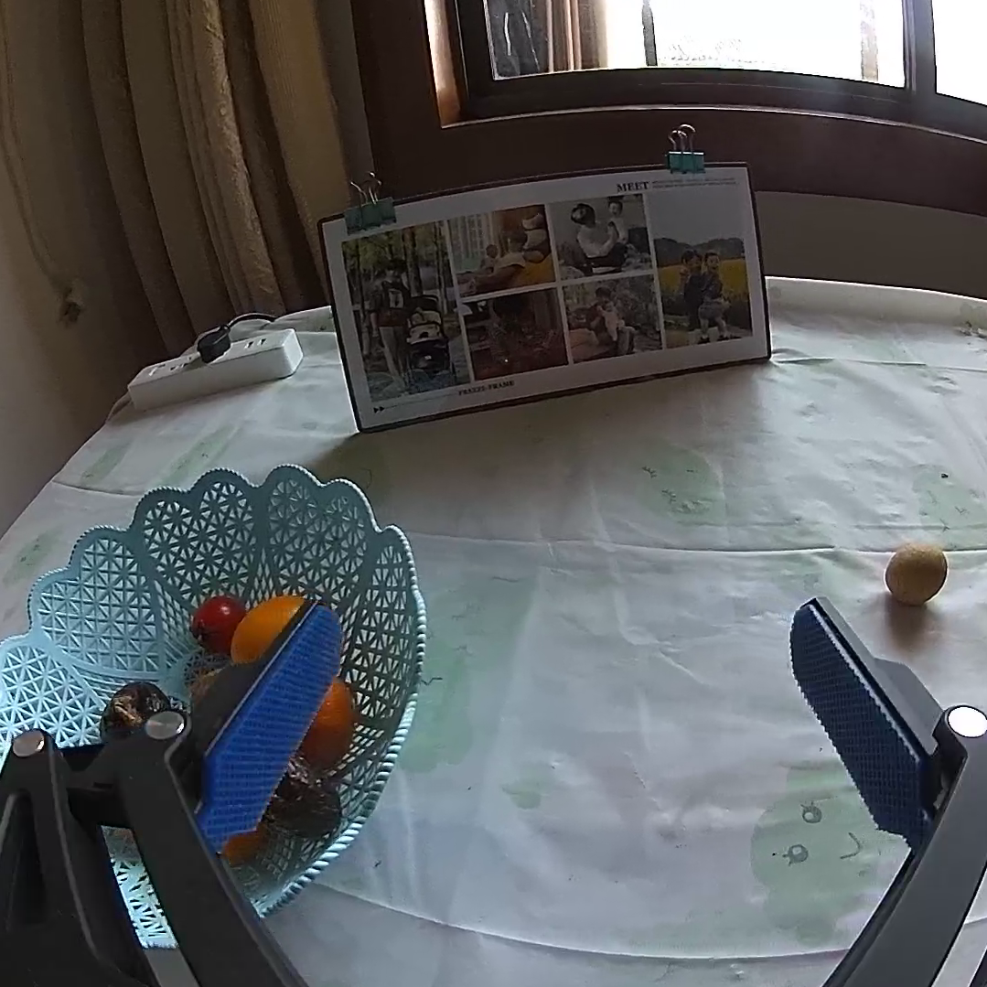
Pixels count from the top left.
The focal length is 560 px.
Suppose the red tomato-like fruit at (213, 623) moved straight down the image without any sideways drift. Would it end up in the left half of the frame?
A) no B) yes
B)
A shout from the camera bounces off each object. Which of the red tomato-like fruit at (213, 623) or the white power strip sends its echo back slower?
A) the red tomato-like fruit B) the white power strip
B)
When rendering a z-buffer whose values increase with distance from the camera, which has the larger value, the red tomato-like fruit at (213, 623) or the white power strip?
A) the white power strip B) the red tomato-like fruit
A)
